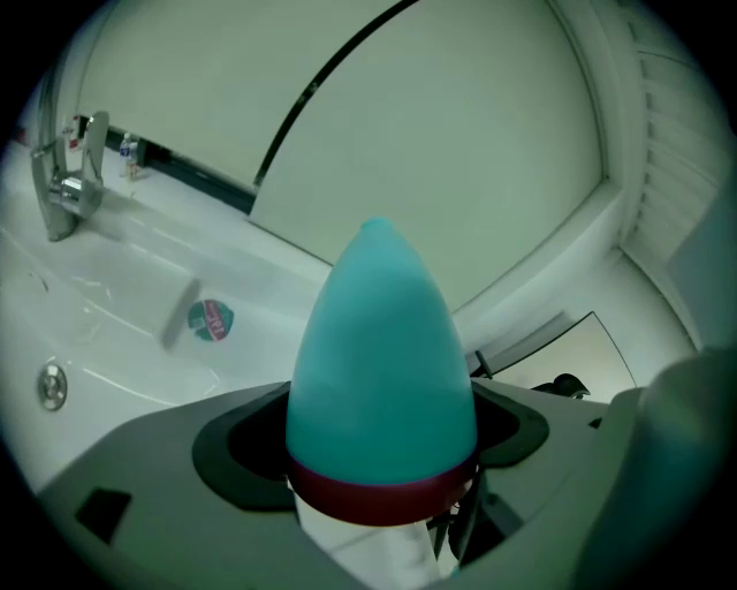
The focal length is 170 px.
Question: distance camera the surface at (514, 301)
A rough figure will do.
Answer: 53 inches.

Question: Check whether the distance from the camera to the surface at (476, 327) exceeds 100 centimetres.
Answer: Yep.

